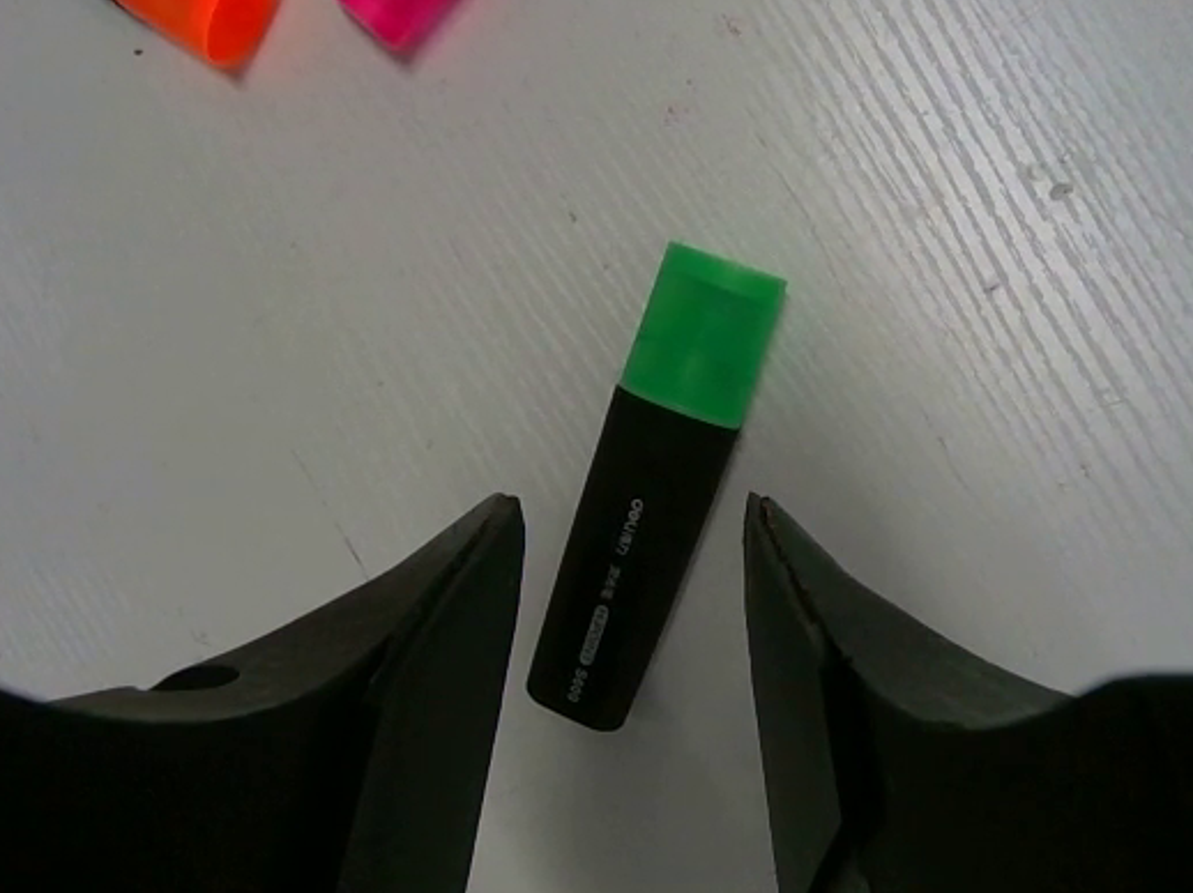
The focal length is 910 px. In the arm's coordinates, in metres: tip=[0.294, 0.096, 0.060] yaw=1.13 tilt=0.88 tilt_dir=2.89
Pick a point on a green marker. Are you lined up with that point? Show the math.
Green marker: at (680, 403)
Where the gripper would land if it went straight down: (679, 494)
Offset right in the image ≈ 0.001 m
Offset up in the image ≈ 0.019 m
Image right, in the arm's axes = (cos(yaw), sin(yaw)) = (cos(1.13), sin(1.13)) = (0.427, 0.904)
Image up, in the arm's axes = (-sin(yaw), cos(yaw)) = (-0.904, 0.427)
Move = offset right · image right + offset up · image up = 0.001 · (0.427, 0.904) + 0.019 · (-0.904, 0.427) = (-0.017, 0.009) m
Goal = tip + move = (0.294, 0.096) + (-0.017, 0.009) = (0.277, 0.105) m
Length of the move = √((-0.017)² + 0.009²) = 0.019 m
Lined up (within 0.02 m)? 0.019 < 0.02, so yes
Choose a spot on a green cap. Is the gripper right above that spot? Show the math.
Green cap: at (701, 346)
Where the gripper would land if it went straight down: (679, 494)
Offset right in the image ≈ 0.004 m
Offset up in the image ≈ 0.031 m
Image right, in the arm's axes = (cos(yaw), sin(yaw)) = (cos(1.13), sin(1.13)) = (0.427, 0.904)
Image up, in the arm's axes = (-sin(yaw), cos(yaw)) = (-0.904, 0.427)
Move = offset right · image right + offset up · image up = 0.004 · (0.427, 0.904) + 0.031 · (-0.904, 0.427) = (-0.026, 0.017) m
Goal = tip + move = (0.294, 0.096) + (-0.026, 0.017) = (0.268, 0.113) m
Length of the move = √((-0.026)² + 0.017²) = 0.031 m
Lined up (within 0.02 m)? 0.031 ≥ 0.02, so no
